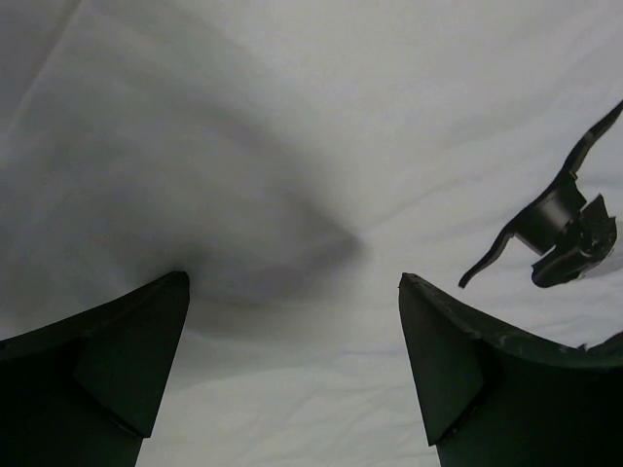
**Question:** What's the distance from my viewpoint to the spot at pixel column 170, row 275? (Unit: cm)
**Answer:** 13.8 cm

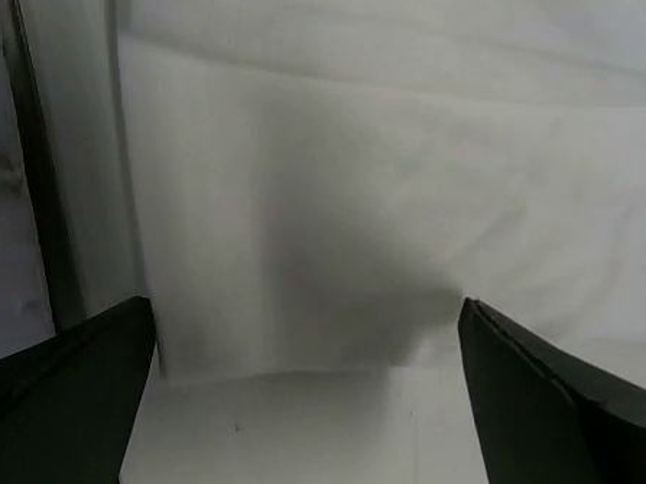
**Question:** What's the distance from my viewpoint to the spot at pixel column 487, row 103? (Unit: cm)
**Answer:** 15.3 cm

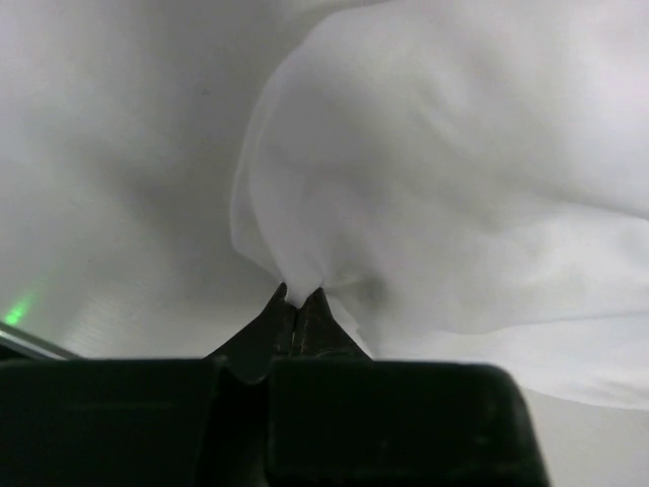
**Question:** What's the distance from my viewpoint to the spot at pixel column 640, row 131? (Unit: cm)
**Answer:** 10.2 cm

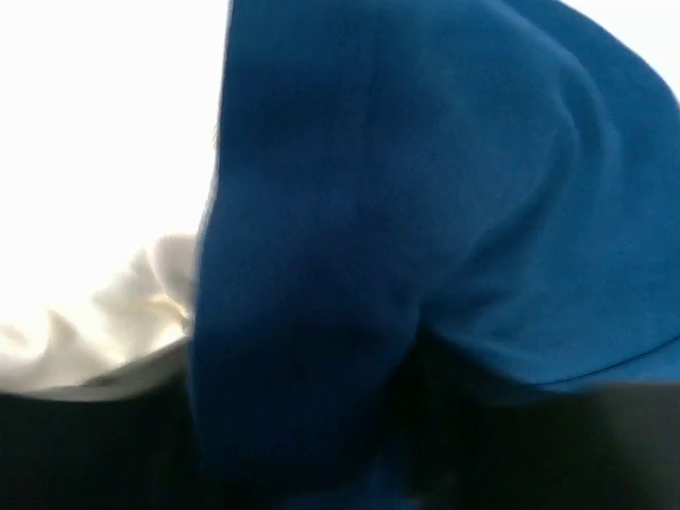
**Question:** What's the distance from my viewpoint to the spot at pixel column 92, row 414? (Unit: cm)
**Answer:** 4.5 cm

